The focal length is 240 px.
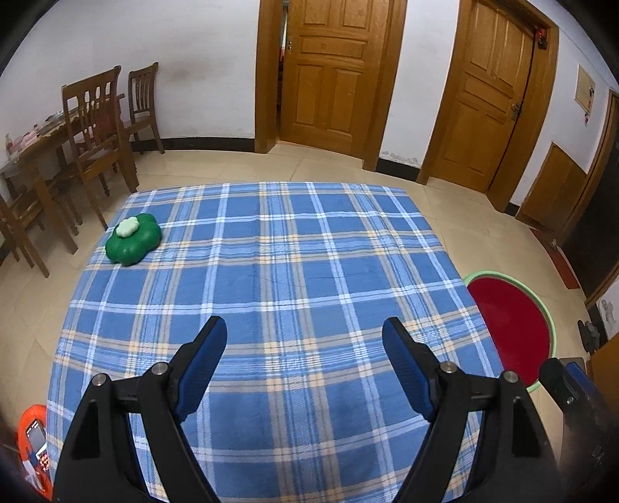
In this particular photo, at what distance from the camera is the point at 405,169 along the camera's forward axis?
1665 mm

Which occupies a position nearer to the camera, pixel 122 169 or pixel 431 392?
pixel 431 392

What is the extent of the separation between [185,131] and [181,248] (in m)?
2.02

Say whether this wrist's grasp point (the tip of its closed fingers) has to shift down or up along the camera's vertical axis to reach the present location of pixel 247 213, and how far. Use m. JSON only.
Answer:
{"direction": "up", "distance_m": 0.100}

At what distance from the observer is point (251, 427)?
160mm

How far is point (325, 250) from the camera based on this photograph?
310mm

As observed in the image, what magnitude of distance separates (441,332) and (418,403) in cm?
20.6

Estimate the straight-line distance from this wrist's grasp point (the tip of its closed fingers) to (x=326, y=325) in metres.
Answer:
0.12

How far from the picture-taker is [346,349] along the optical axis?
219 mm

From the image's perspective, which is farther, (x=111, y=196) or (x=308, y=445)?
(x=111, y=196)

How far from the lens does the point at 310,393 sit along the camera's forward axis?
0.19 meters

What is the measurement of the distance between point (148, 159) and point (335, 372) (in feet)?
7.91

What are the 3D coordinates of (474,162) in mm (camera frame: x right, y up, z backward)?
(1533, 851, -1652)

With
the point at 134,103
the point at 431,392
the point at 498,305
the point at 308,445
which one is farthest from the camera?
the point at 134,103

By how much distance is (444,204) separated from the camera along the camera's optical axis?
1.54 meters

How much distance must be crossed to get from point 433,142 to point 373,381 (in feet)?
5.98

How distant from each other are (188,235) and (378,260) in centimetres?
26.8

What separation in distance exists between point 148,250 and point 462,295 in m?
0.44

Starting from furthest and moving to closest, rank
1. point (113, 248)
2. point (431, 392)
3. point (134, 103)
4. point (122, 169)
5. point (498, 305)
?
point (134, 103) → point (122, 169) → point (498, 305) → point (113, 248) → point (431, 392)

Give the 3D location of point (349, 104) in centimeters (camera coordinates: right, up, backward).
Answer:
(34.2, 120.4, -159.8)

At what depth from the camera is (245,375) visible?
19.4 centimetres

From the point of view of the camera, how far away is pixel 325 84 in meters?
1.54

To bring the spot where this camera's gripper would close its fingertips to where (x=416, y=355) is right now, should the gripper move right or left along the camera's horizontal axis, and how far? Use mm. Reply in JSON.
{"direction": "right", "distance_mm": 43}

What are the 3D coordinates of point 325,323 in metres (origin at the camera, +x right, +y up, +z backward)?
(0.020, -0.069, -0.239)

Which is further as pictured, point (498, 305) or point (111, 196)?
point (111, 196)

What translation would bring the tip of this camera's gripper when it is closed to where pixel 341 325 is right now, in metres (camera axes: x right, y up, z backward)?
(0.037, -0.037, -0.108)

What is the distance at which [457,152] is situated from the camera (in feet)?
5.37
